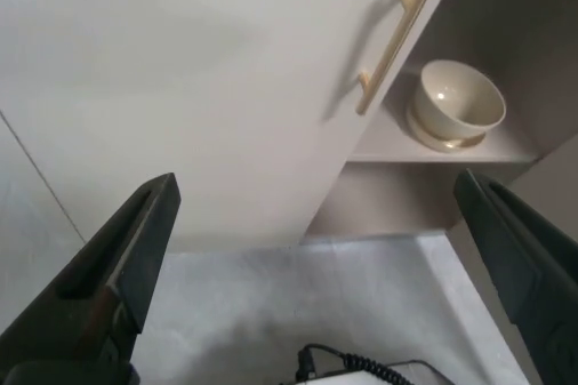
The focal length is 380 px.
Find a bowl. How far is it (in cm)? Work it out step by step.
Pixel: (458, 103)
Edges: (416, 90), (503, 118)
Apparent span = sqrt((503 - 416)^2 + (118 - 90)^2) = 91 px
Actual span ≈ 14.1 cm
Depth = focal length * actual span / apparent span = 380 * 14.1 / 91 = 58.9 cm
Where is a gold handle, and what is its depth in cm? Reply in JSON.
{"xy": [412, 6], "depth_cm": 29.3}
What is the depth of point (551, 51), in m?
0.632
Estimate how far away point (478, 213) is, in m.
0.116
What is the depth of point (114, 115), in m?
0.353
